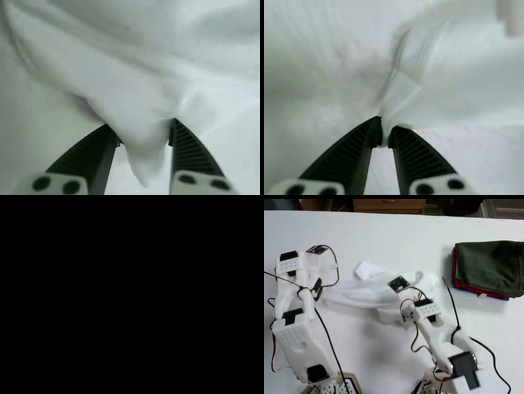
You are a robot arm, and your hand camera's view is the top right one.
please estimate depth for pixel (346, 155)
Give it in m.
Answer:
Estimated at 0.094 m.
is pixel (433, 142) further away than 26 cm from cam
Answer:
No
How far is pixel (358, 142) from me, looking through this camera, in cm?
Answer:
Maybe 10.5 cm.
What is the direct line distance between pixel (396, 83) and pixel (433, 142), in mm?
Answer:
Approximately 62 mm.
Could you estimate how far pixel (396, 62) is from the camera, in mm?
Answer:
That's 120 mm.
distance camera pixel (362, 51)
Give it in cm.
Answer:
Depth: 11.2 cm.
